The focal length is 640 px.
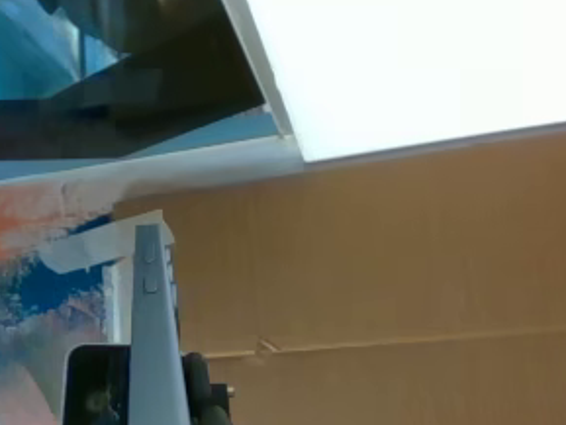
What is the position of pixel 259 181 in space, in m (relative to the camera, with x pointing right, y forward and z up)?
(-0.032, 0.821, 0.040)

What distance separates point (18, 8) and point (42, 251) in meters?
0.389

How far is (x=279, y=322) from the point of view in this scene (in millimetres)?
779

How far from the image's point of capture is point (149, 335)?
0.363 ft

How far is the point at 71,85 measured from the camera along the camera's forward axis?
2.343ft

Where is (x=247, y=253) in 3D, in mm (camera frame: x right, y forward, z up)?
(-46, 803, -51)

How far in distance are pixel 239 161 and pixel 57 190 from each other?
0.267 meters

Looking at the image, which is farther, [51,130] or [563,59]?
[51,130]

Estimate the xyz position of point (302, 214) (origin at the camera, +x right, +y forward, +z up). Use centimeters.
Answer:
(2.0, 80.3, -0.3)

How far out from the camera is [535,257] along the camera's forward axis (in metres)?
0.754

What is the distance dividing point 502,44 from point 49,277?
1.996 feet

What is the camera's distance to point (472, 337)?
2.444ft

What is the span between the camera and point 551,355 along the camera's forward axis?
73.1cm

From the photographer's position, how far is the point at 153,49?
63.4 cm

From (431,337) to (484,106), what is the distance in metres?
0.253

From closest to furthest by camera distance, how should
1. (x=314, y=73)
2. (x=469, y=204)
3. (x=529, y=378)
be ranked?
1. (x=314, y=73)
2. (x=529, y=378)
3. (x=469, y=204)

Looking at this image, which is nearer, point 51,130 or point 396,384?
point 396,384

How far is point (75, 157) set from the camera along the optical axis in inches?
35.50

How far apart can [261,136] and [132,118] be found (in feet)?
0.553

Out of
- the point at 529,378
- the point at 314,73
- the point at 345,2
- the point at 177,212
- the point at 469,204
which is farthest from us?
the point at 177,212

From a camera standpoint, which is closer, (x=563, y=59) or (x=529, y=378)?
(x=563, y=59)

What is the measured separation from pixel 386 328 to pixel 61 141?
1.606 feet

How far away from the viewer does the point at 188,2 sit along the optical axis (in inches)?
22.64
